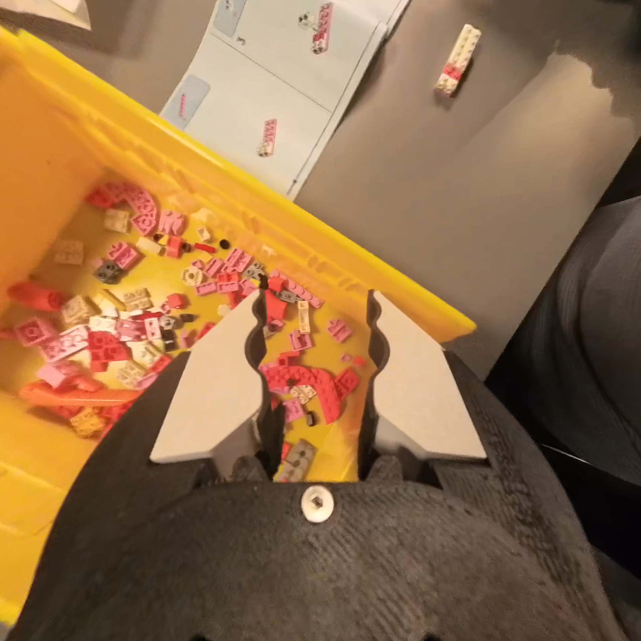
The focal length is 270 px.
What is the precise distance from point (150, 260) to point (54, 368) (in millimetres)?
99

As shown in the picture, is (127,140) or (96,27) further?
(96,27)

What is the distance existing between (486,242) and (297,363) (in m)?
0.21

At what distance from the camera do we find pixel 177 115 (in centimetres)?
21.8

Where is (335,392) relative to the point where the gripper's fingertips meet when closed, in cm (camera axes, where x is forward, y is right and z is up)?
(6.8, 1.2, -7.4)

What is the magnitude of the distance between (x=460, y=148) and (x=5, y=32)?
0.991 ft

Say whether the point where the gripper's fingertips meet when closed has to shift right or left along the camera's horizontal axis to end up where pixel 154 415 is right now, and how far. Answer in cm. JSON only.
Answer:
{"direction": "left", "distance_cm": 4.4}

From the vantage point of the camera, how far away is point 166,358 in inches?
8.15

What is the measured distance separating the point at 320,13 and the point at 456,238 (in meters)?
0.21

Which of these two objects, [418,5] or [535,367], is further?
[535,367]

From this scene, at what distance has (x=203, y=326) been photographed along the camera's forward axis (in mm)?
212

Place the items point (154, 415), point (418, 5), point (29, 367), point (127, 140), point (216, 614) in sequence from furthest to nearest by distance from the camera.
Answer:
1. point (418, 5)
2. point (29, 367)
3. point (127, 140)
4. point (154, 415)
5. point (216, 614)

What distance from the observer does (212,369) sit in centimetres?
8.5

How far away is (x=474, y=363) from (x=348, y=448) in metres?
0.14

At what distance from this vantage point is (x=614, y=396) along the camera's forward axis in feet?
0.74

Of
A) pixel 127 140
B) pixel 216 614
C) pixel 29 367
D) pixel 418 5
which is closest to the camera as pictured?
pixel 216 614

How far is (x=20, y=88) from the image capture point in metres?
0.14

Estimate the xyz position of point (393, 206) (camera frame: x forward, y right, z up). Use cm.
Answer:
(24.1, 6.5, 10.2)

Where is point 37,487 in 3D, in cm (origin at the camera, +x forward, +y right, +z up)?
(15.4, -16.1, -9.6)

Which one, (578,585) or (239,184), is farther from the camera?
(239,184)

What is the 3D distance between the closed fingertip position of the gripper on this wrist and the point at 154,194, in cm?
16.3

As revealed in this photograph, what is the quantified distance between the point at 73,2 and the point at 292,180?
17.0 cm

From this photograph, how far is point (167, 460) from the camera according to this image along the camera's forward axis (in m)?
0.06

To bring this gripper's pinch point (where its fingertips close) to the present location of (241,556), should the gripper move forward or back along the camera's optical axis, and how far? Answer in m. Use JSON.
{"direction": "back", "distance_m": 0.108}

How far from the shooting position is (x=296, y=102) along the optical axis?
0.23 m

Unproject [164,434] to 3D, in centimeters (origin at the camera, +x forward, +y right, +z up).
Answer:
(6.6, -3.8, -2.8)

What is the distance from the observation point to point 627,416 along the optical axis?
0.22 meters
